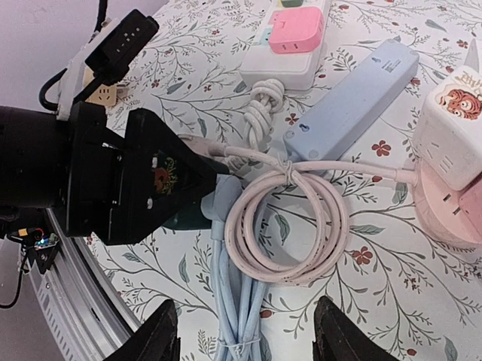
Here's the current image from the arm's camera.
Moving the pink adapter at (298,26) over to the white plug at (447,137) requires a horizontal shift in the frame to the right.
From the camera's view, relative to the light blue power strip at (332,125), the white plug is on the right.
The pink adapter is the target; the vertical direction the white plug needs to travel in the image is up.
the depth move for the light blue power strip to reach the white plug, relative to the camera, is closer
The vertical direction in the picture that takes the pink adapter to the light blue power strip is down.
toward the white plug, the camera-relative depth direction for the pink adapter: closer
